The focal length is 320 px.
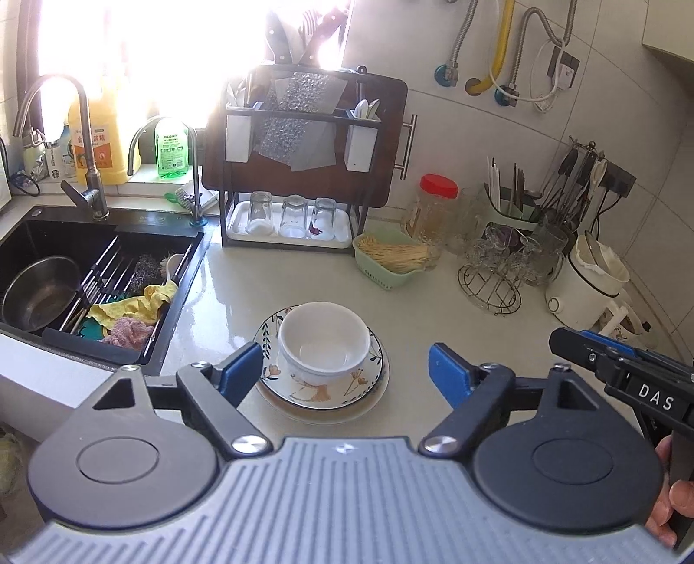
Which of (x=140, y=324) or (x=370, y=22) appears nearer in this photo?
(x=140, y=324)

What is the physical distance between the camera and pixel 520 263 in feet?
2.232

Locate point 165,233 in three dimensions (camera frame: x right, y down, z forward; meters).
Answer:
(-0.417, -0.091, 0.664)

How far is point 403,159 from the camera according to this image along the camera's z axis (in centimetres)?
69.7

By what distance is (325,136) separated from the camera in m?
0.554

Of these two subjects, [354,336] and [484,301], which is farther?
[484,301]

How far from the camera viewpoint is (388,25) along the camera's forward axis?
0.536 meters

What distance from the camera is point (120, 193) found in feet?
2.424

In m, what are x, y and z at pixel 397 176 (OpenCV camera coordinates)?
(0.117, -0.222, 0.727)

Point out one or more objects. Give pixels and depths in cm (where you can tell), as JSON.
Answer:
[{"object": "white bowl", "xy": [323, 343], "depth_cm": 48.3}, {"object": "black sink", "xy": [87, 282], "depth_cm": 52.8}, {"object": "wire stand", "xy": [495, 278]}, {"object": "white pot", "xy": [586, 286], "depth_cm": 58.9}, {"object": "dish rack", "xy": [295, 174]}, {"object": "green basket", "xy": [391, 260], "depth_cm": 63.0}]

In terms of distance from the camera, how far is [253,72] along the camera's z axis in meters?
0.468

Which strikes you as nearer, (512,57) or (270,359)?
(270,359)

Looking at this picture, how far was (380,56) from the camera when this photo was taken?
582mm

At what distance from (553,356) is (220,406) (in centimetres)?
71.0

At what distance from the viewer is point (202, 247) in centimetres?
64.5

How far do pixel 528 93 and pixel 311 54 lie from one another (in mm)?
537

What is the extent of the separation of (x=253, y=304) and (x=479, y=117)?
656 mm

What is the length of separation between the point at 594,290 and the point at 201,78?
1.078 m
